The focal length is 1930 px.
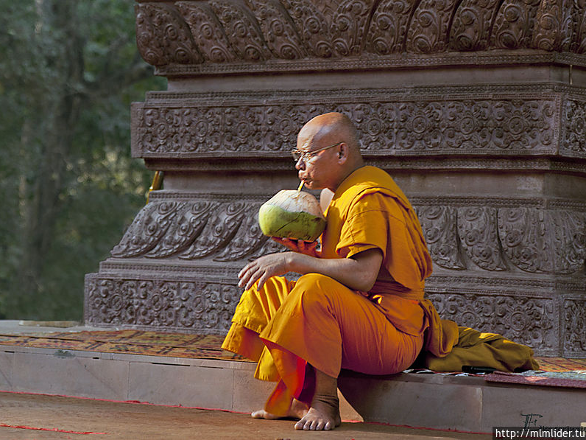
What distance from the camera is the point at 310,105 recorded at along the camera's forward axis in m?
13.6

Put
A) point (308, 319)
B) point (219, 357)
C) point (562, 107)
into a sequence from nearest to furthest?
point (308, 319)
point (219, 357)
point (562, 107)

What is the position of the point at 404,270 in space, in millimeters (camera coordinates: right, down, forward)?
(512, 233, 8882)

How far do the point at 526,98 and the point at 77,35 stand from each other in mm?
22222

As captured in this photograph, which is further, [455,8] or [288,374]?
[455,8]

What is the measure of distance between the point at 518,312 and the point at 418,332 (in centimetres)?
286

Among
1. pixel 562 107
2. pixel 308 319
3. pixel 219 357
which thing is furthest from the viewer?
pixel 562 107

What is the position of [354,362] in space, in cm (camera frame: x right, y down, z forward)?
(28, 66, 890)

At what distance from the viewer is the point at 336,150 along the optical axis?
924 centimetres

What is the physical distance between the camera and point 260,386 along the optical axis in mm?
9891

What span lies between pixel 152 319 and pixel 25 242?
20.6 metres

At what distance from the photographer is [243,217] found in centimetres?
1388

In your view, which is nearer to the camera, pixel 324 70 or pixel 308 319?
pixel 308 319

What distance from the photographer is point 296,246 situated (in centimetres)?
929

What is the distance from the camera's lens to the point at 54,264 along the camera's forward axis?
3442 centimetres

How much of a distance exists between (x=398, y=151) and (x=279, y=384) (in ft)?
14.0

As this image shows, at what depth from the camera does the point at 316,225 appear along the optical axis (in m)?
9.05

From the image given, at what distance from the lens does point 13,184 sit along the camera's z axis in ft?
103

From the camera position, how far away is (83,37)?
3401 cm

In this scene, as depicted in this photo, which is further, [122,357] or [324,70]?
[324,70]

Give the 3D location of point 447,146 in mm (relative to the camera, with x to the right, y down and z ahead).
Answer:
(1019, -487, 12787)

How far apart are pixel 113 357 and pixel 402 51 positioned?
12.2ft

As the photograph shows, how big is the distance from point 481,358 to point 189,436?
6.22ft
